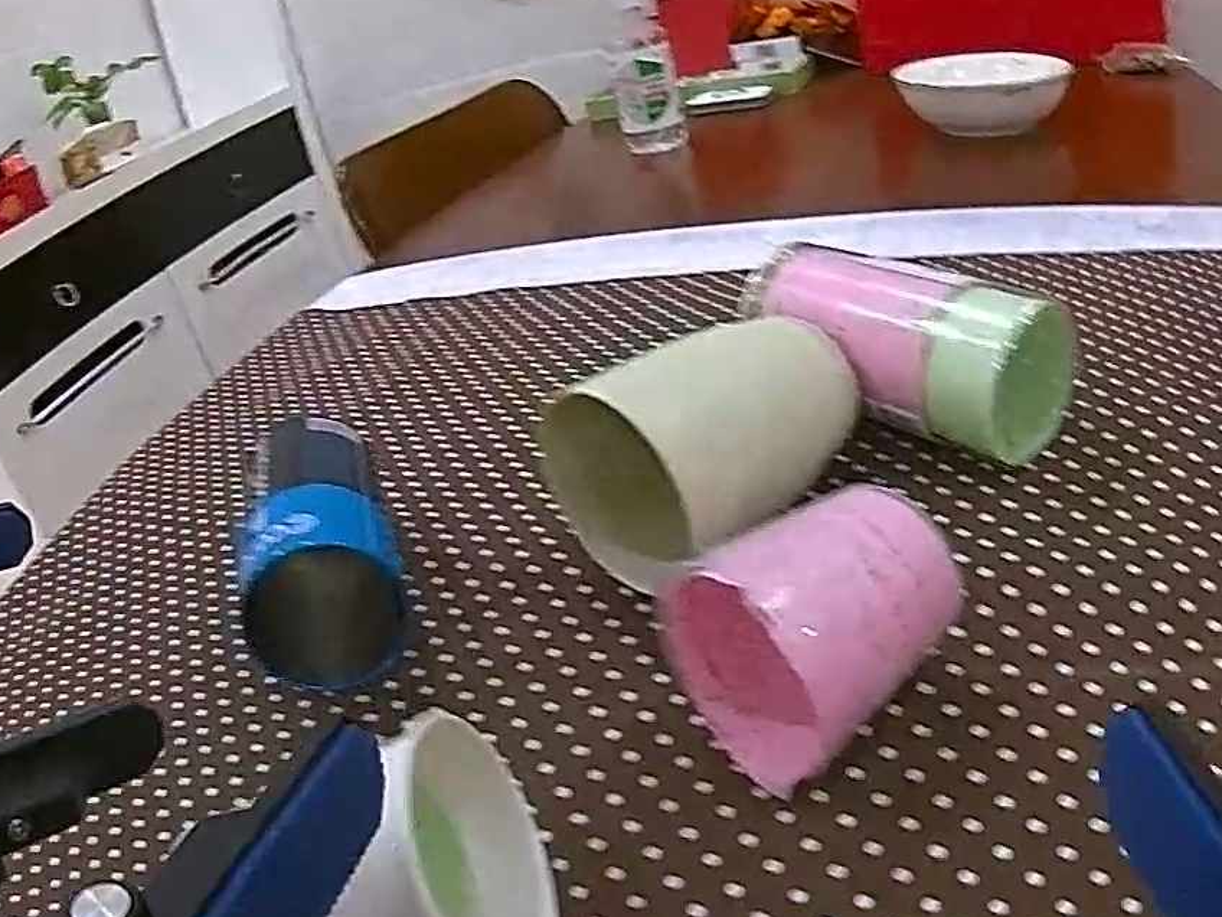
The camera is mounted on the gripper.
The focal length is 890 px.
Should the camera pan right to bring the blue metal cup at 322,557 to the centre of the shot?
=> no
If this photo were flipped top to bottom, which half would the blue metal cup at 322,557 appear in, right or left?
=> left
